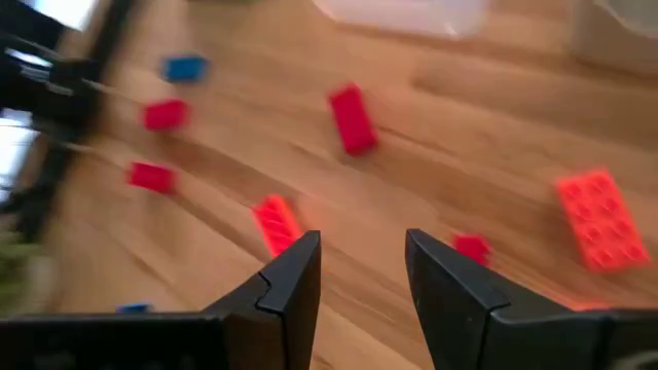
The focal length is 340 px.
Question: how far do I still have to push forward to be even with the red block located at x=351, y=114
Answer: Roughly 23.2 centimetres.

